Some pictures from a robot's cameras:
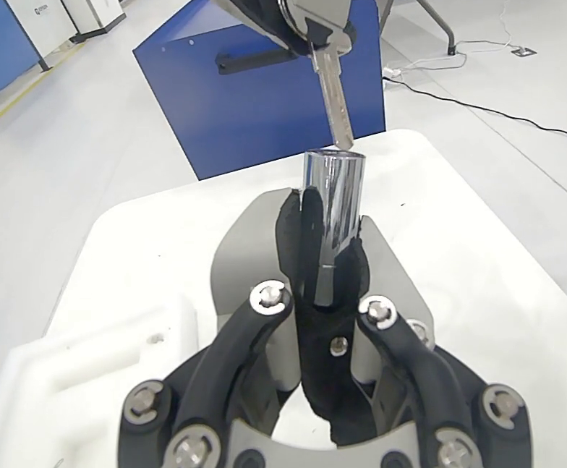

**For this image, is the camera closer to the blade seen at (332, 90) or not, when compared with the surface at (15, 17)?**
yep

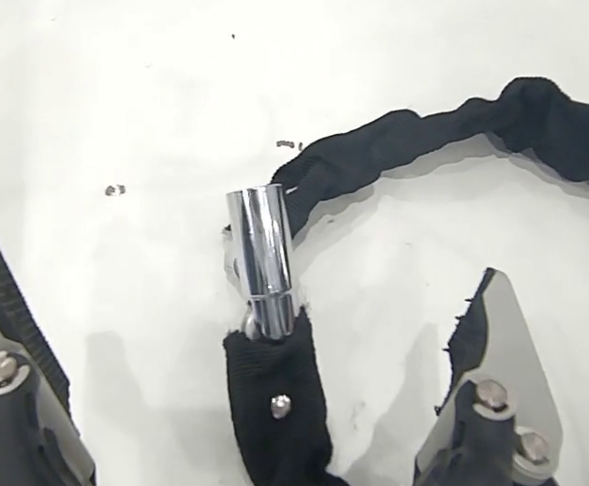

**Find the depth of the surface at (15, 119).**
21.4 cm

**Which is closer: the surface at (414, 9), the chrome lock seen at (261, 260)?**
the chrome lock seen at (261, 260)

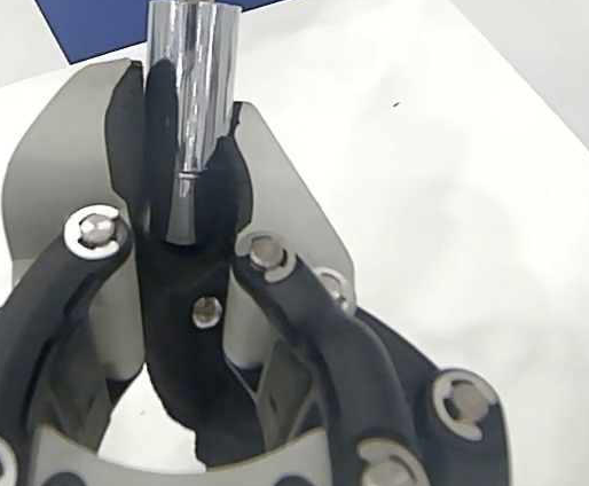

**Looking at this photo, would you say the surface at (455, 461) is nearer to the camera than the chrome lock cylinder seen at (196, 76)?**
yep

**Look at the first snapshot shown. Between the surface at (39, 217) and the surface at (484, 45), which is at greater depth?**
the surface at (484, 45)

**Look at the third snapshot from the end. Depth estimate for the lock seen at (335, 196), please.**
10.8 cm

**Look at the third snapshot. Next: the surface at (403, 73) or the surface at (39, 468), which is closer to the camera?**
the surface at (39, 468)

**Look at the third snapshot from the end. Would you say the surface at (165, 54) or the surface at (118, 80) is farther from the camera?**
the surface at (118, 80)

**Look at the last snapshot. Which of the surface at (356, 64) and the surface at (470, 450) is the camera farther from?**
the surface at (356, 64)

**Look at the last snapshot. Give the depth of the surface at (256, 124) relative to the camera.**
11.5 cm

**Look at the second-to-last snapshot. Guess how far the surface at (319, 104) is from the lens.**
20.8 cm

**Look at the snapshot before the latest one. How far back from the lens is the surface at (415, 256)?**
17.3 cm

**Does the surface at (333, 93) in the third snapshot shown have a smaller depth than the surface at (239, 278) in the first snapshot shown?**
nope

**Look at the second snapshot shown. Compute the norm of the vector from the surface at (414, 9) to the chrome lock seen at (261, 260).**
17.6 cm

